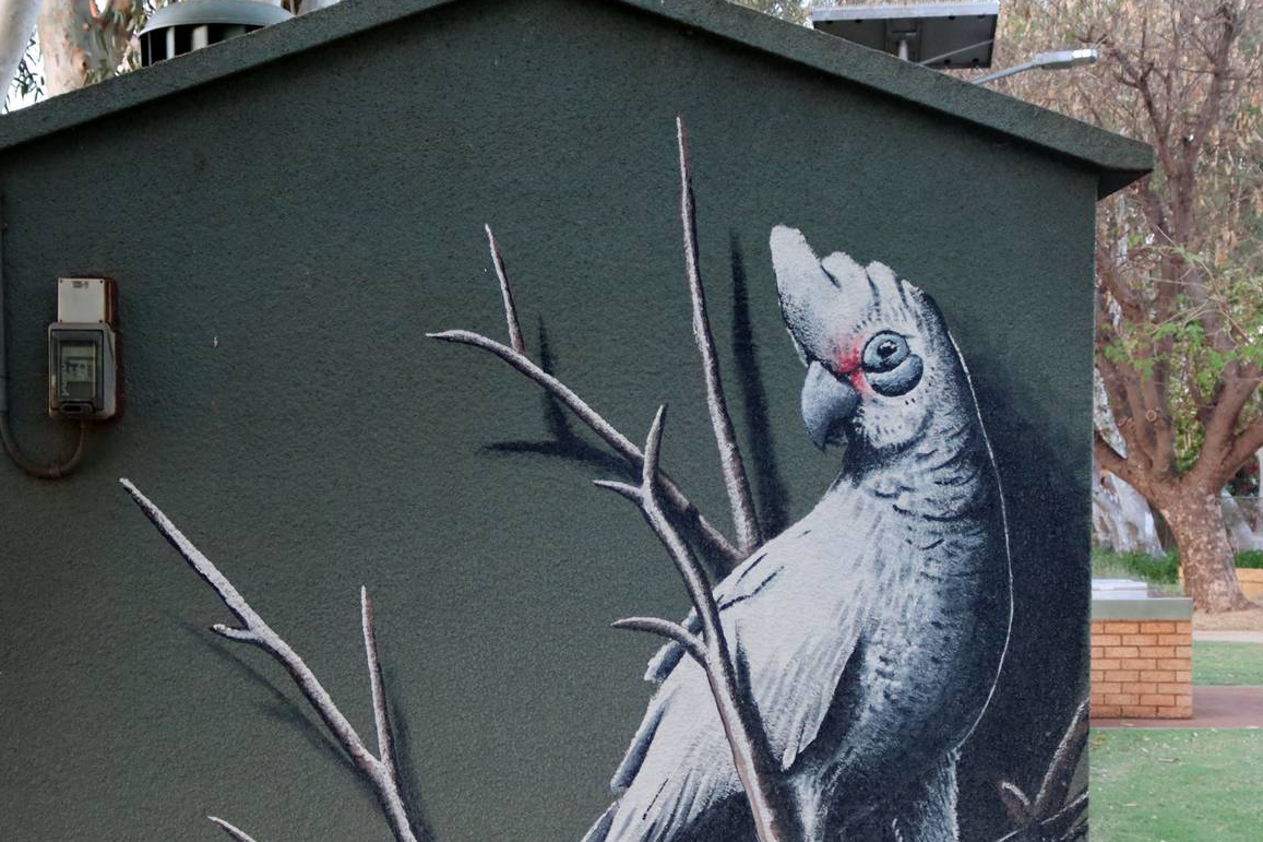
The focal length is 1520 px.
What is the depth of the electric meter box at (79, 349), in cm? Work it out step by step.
Edges: (82, 277), (84, 421)
Physical span ~ 34.1 cm
Apparent span = sqrt((84 - 82)**2 + (421 - 277)**2) = 144 px
Depth = focal length * physical span / apparent span = 1520 * 34.1 / 144 = 359.9 cm
